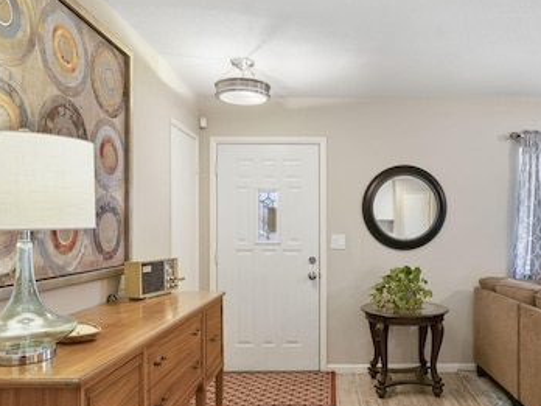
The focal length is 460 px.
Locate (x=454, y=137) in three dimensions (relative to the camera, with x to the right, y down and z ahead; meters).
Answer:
(1.63, -0.57, 3.88)

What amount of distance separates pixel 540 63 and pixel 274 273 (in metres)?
2.60

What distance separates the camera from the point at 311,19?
2577mm

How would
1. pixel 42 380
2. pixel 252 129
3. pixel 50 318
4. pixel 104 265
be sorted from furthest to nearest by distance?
pixel 252 129, pixel 104 265, pixel 50 318, pixel 42 380

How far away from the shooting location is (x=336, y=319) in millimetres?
3886

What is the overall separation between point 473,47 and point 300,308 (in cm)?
243

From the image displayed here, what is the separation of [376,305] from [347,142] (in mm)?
1445

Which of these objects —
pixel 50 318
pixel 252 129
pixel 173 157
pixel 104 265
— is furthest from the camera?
pixel 252 129

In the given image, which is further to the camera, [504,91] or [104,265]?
[504,91]

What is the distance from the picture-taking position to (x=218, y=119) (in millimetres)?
4152

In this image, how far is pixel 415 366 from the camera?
3618 millimetres

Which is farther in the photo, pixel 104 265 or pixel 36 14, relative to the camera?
pixel 104 265

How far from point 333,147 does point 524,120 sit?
1.69 metres

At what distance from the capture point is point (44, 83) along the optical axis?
192 centimetres

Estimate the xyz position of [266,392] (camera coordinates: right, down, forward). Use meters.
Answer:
(-0.02, 1.46, 3.43)

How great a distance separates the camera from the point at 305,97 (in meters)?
4.04

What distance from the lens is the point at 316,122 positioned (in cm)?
404

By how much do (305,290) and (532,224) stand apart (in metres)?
2.02

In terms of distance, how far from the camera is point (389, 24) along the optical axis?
2.57 metres

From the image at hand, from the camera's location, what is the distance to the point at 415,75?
11.0 ft

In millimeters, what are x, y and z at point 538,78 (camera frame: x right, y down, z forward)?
(2027, -937, 3273)

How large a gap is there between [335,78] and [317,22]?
935mm
